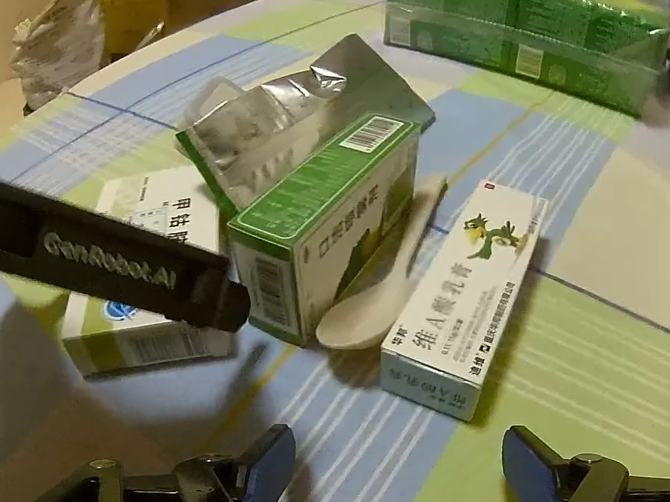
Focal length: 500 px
Judging by the image, how wide do you think the cardboard box at pixel 438,352 is?
[A] 0.04 m [B] 0.08 m
[A] 0.04 m

